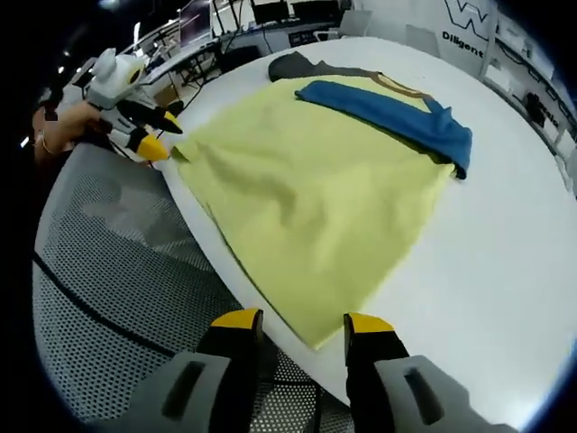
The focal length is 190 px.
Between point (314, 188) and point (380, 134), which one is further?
point (380, 134)

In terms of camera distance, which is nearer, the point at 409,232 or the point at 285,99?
the point at 409,232

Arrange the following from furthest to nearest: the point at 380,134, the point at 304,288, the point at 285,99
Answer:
the point at 285,99 → the point at 380,134 → the point at 304,288

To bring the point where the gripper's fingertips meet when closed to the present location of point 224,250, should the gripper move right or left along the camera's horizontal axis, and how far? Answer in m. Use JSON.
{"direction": "left", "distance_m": 0.080}

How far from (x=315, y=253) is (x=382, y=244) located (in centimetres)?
5.6

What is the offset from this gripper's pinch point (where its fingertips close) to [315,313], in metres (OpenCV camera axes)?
(0.000, 0.010, 0.003)

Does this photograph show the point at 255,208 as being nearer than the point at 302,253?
No

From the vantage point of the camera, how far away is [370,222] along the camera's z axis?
15.4cm

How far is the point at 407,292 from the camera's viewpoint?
0.128m

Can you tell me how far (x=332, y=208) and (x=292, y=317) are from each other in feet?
0.313

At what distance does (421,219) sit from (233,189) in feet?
0.621

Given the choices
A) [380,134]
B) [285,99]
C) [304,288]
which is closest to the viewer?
[304,288]

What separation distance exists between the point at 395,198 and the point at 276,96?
0.259 m

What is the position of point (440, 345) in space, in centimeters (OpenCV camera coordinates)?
(11.9, 10.2, 10.2)

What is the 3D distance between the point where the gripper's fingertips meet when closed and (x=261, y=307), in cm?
4.4

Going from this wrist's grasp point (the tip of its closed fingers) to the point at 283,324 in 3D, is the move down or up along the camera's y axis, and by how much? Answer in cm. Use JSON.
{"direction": "down", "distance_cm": 2.1}

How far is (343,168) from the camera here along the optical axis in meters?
0.182

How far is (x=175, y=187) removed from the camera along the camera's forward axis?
213mm

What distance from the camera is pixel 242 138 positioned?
0.227 meters

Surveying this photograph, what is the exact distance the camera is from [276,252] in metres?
0.155

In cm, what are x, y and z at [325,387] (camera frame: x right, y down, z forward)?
(2.0, 12.4, 10.5)

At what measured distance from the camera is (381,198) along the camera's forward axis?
0.527ft

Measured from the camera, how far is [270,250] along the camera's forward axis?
0.157 meters

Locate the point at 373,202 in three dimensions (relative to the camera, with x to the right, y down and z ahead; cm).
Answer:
(6.7, -2.1, 16.1)

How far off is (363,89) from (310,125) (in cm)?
15.2

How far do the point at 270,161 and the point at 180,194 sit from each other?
0.122m

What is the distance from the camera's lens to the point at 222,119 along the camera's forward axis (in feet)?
0.867
